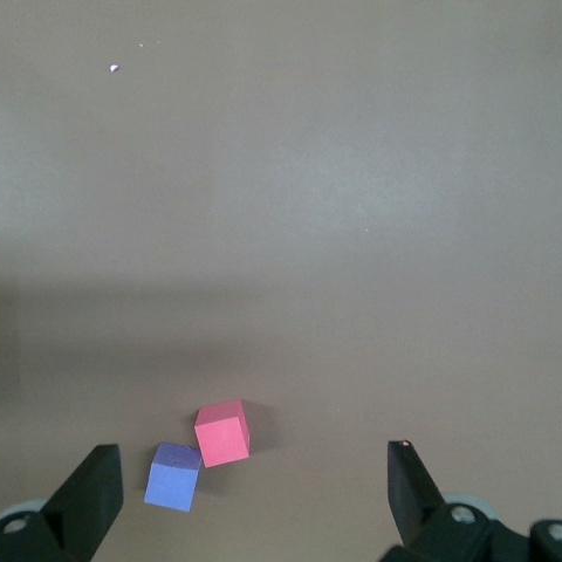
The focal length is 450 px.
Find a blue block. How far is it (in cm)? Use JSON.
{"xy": [175, 467], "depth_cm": 59.7}
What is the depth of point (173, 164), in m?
0.602
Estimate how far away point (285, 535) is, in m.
0.670
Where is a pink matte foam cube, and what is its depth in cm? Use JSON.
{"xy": [221, 432], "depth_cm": 58.9}
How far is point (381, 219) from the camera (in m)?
0.615
